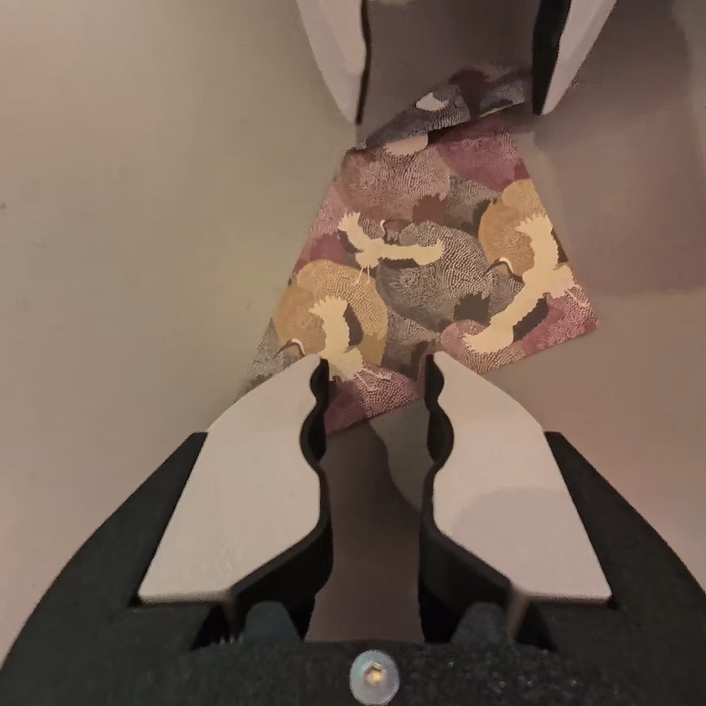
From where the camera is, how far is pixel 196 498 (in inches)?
3.03

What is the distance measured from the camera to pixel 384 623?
0.429 ft

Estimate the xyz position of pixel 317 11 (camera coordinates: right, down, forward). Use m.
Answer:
(-0.009, -0.091, 0.122)

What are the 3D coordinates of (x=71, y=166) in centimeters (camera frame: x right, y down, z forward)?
(-10.8, -7.1, 17.8)

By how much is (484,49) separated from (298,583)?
7.54 inches

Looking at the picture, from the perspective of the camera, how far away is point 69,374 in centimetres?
16.2

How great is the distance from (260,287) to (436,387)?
3.21 inches

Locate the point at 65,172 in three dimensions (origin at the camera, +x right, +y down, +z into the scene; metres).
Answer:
(-0.111, -0.068, 0.178)

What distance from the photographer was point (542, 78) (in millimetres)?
136

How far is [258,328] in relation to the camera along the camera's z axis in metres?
0.156

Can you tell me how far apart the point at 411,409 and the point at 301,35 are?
0.499 feet

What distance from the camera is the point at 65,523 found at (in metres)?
0.151

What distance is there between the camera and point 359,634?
0.131m

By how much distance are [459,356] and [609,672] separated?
106 millimetres

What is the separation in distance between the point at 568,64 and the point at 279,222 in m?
0.105

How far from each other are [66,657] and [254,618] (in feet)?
0.079

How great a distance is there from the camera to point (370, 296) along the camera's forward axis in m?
0.153

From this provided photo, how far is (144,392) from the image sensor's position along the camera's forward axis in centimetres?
15.7
